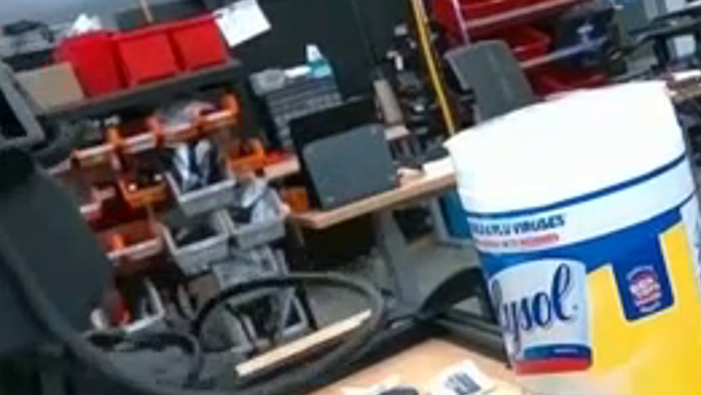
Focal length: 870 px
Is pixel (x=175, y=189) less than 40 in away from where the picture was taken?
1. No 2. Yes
1. No

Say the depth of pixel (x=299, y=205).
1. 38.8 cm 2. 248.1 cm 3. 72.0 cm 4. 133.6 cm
2. 248.1 cm

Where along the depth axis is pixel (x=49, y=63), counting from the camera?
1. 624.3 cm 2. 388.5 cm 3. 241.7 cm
3. 241.7 cm

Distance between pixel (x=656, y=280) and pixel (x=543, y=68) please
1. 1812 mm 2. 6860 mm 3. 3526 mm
3. 3526 mm

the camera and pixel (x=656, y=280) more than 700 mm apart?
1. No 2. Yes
1. No

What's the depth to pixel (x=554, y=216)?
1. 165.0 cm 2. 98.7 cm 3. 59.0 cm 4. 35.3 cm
4. 35.3 cm

